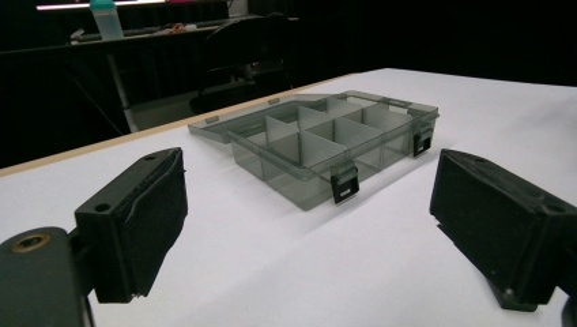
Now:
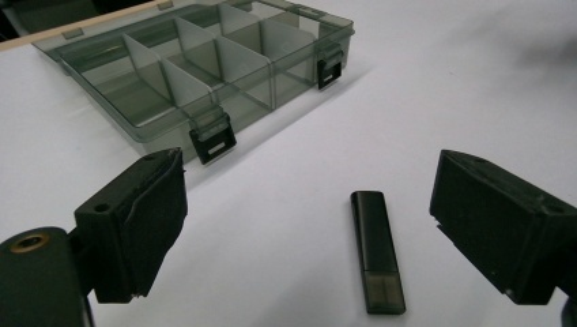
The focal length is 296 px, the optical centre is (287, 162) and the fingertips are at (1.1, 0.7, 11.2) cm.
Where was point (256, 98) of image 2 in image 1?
[364, 162]
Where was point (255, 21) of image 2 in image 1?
[359, 108]
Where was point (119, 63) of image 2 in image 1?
[257, 137]
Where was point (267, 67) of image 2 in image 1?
[381, 136]
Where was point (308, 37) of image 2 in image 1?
[405, 118]
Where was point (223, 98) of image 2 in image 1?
[354, 155]
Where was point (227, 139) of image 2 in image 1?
[352, 187]
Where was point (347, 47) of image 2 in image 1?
[434, 126]
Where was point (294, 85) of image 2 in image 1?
[392, 154]
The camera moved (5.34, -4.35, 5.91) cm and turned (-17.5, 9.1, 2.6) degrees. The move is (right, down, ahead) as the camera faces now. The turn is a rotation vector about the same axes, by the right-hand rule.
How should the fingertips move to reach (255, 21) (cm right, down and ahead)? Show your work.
Same point in image 1: (359, 108)
Lens distortion: small
Corrected for the turn = (359, 108) rotated by (17.5, -9.1, -2.6) degrees = (311, 6)
Parallax in x = 311 - 255 = 56 px
Pixels from centre = 311 - 287 = 24 px
Depth = (focal length * move right - pixels from centre * move ahead) / parallax = (296 * 5.34 - 24 * 5.91) / 56 = (1580.64 - 141.84) / 56 = 1438.8 / 56 = 25.7 cm
Right of the camera: about -2.8 cm
Down from the camera: about -12.4 cm
Offset = (right, down, depth) - fingertips = (-2.8, -12.4, 25.7) - (1.1, 0.7, 11.2) = (-3.9, -13.1, 14.5) cm
Is that point where the fingertips would close? no
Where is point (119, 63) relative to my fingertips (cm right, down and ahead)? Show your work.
Same point in image 1: (257, 137)
Lens distortion: small
Corrected for the turn = (257, 137) rotated by (17.5, -9.1, -2.6) degrees = (200, 41)
Parallax in x = 200 - 119 = 81 px
Pixels from centre = 200 - 287 = -87 px
Depth = (focal length * move right - pixels from centre * move ahead) / parallax = (296 * 5.34 - (-87) * 5.91) / 81 = (1580.64 - (-514.17)) / 81 = 2094.81 / 81 = 25.9 cm
Right of the camera: about -14.9 cm
Down from the camera: about -8.8 cm
Offset = (right, down, depth) - fingertips = (-14.9, -8.8, 25.9) - (1.1, 0.7, 11.2) = (-16.0, -9.5, 14.7) cm
Is that point where the fingertips would close? no
